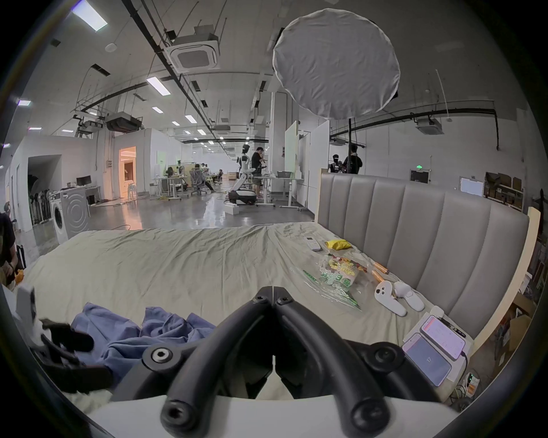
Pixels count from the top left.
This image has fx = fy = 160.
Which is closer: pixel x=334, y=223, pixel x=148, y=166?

In this photo, of pixel x=334, y=223 and pixel x=148, y=166, the one closer to the camera is pixel x=334, y=223.

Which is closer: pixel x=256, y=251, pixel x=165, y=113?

In this photo, of pixel x=256, y=251 and pixel x=165, y=113, the one closer to the camera is pixel x=256, y=251.

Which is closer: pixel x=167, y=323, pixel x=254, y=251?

In this photo, of pixel x=167, y=323 and pixel x=254, y=251, the one closer to the camera is pixel x=167, y=323.

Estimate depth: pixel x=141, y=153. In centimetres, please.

Seen from the camera, pixel x=141, y=153 lies at a depth of 498.8 cm.

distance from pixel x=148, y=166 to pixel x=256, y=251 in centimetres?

The real-world distance between pixel x=148, y=166 and pixel x=256, y=251 is approximately 725.9 cm.

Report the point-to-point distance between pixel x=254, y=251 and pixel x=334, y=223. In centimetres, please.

The distance from pixel x=254, y=251 to pixel x=334, y=223 is 49.4 cm.

